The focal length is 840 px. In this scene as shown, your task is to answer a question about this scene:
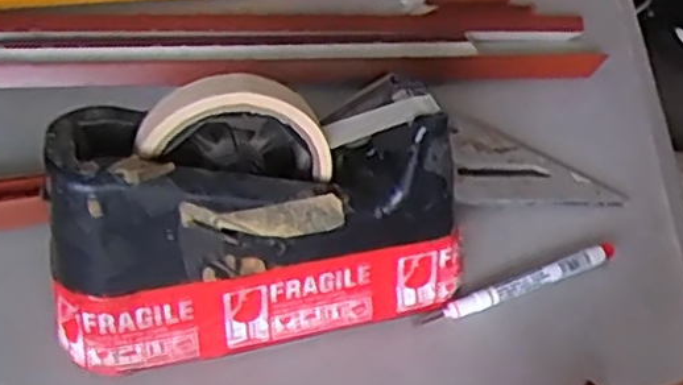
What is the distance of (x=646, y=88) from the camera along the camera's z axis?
2.090ft

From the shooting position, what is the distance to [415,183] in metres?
0.398

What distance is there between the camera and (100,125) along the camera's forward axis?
1.283 feet

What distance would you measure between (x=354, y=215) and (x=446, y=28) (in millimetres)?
302

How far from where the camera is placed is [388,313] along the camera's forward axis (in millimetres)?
438

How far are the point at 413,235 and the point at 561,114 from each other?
246 millimetres

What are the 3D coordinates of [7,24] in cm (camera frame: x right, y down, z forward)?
(-25.9, -13.0, 64.0)

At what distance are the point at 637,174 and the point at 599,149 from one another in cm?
3.6

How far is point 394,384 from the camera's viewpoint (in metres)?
0.414

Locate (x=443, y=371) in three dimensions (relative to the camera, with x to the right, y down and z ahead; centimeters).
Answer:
(5.1, 9.0, 42.5)

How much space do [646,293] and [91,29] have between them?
0.436 meters

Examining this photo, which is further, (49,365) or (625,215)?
(625,215)

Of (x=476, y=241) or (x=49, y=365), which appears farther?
(x=476, y=241)

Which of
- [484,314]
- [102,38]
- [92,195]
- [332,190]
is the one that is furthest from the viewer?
[102,38]

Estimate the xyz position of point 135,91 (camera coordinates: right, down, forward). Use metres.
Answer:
(-0.149, -0.073, 0.600)

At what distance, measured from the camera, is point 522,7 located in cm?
70.3

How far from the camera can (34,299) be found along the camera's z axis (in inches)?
16.73

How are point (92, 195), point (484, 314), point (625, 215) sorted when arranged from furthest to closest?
point (625, 215)
point (484, 314)
point (92, 195)

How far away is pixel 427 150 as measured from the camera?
0.391 metres

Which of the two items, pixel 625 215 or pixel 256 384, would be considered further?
pixel 625 215

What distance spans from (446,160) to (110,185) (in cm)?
15.5

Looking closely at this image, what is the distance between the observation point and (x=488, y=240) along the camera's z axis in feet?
1.633

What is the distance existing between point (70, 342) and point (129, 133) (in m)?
0.103
